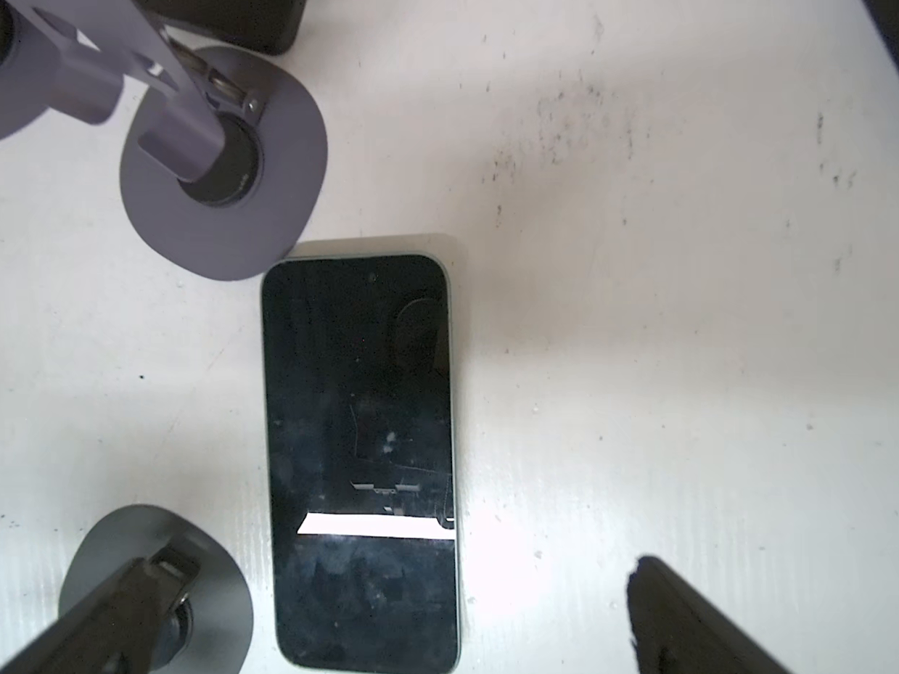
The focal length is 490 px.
Q1. Tell me how wide the dark phone is. (in centimetres) Round it.
A1. About 7 cm, judging by the image.

Q2. Need depth of the dark phone from the camera. (in centimetres) Round it.
A2. That's 19 cm.

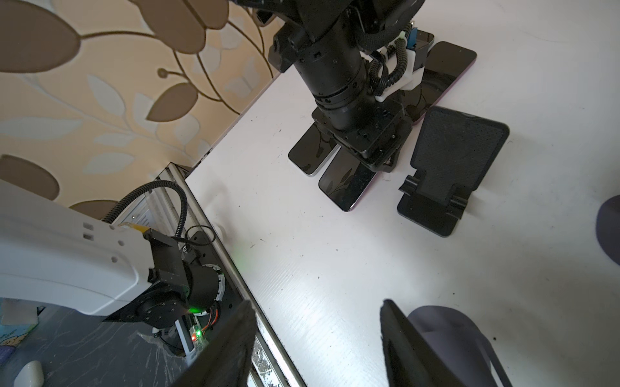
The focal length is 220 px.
Q3. Need depth of the empty black phone stand from the camera. (in centimetres) Round it.
A3. That's 23 cm.

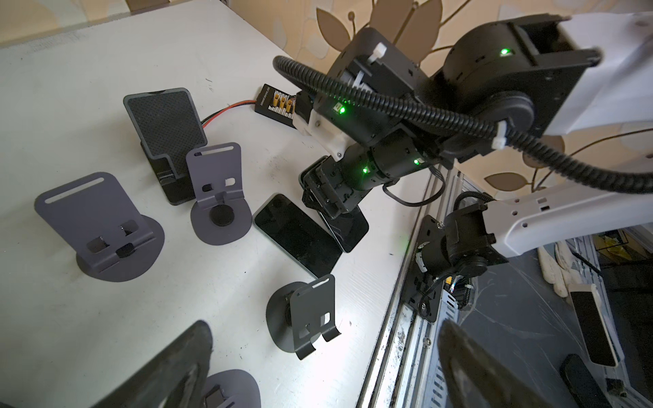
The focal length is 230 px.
Q4. Need depth of the dark phone from the camera. (in centimetres) Round it.
A4. That's 37 cm.

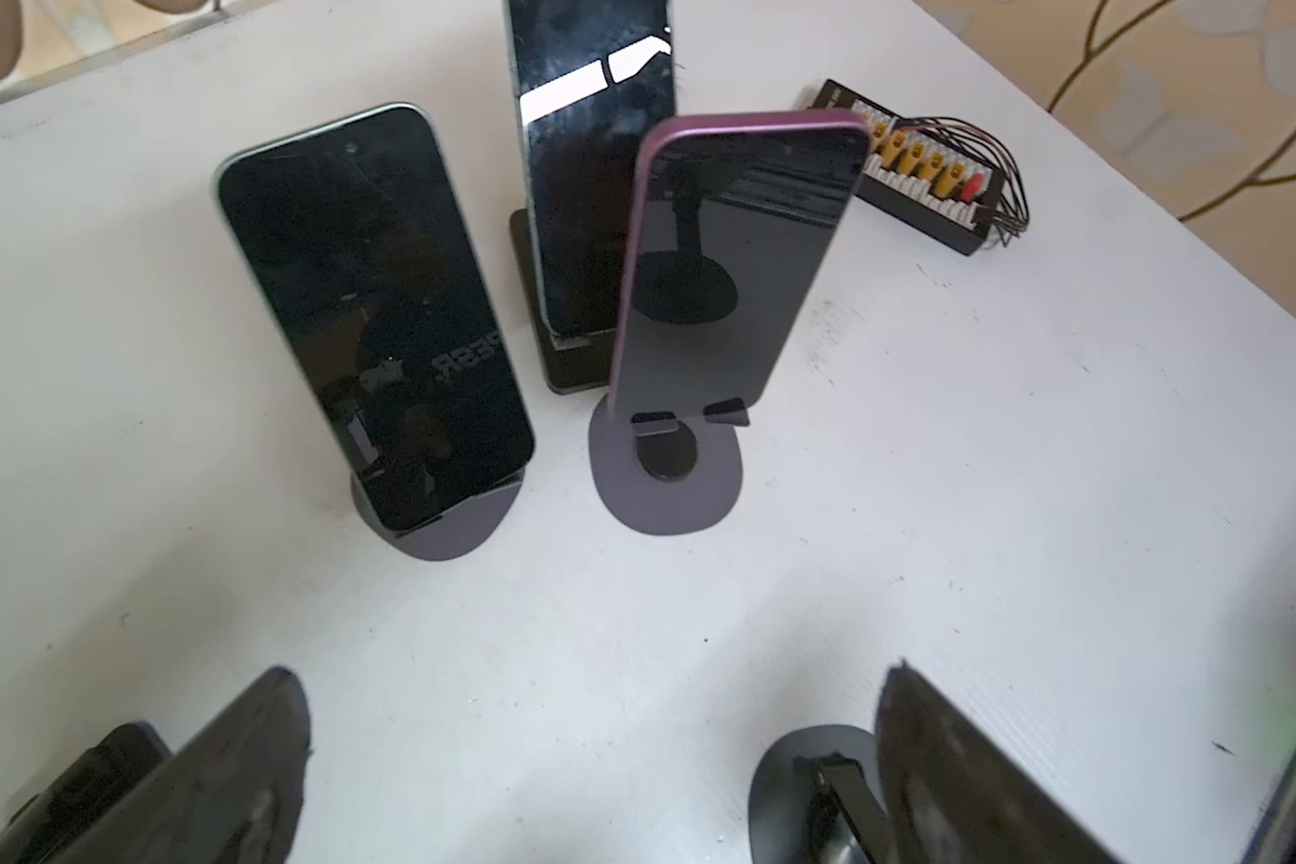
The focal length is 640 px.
Q5. Need depth of the silver-edged phone at pixel (375,315) from the camera. (in centimetres) Round it.
A5. That's 23 cm.

